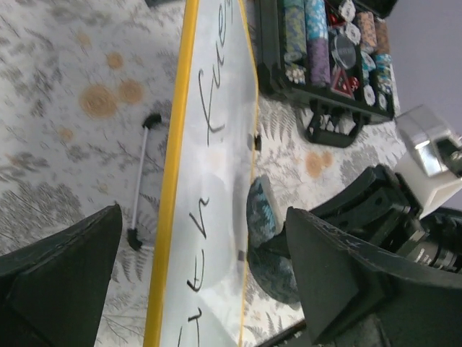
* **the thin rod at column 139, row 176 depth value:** 35.3 cm.
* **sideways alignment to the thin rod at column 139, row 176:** Left 7.5 cm.
